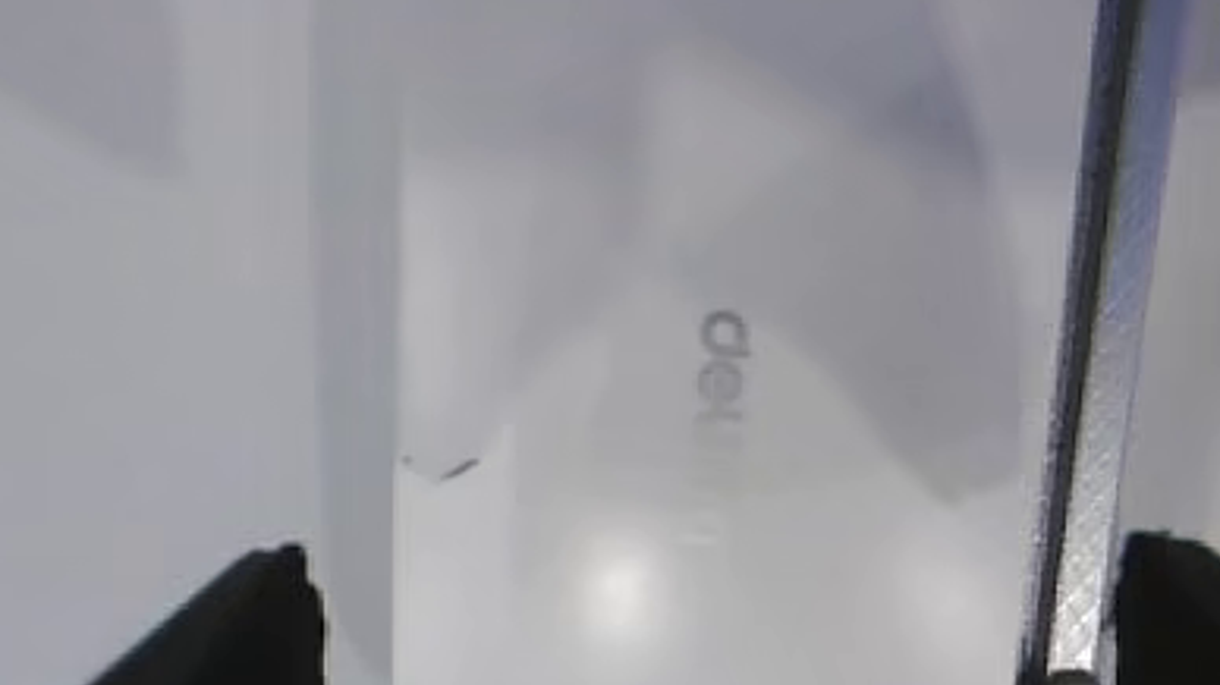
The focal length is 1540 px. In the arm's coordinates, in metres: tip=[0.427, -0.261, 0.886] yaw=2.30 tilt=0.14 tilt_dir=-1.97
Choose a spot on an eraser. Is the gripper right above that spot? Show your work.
Eraser: pixel (734, 344)
Where the gripper would land: (721, 496)
Offset right in the image ≈ 0.001 m
Offset up in the image ≈ 0.015 m
Image right, in the arm's axes = (cos(yaw), sin(yaw)) = (cos(2.30), sin(2.30)) = (-0.666, 0.746)
Image up, in the arm's axes = (-sin(yaw), cos(yaw)) = (-0.746, -0.666)
Move = offset right × image right + offset up × image up = 0.001 × (-0.666, 0.746) + 0.015 × (-0.746, -0.666) = (-0.012, -0.009) m
Goal = tip + move = (0.427, -0.261) + (-0.012, -0.009) = (0.415, -0.270) m
Length of the move = √((-0.012)² + (-0.009)²) = 0.015 m
Lined up (within 0.02 m)? 0.015 < 0.02, so yes
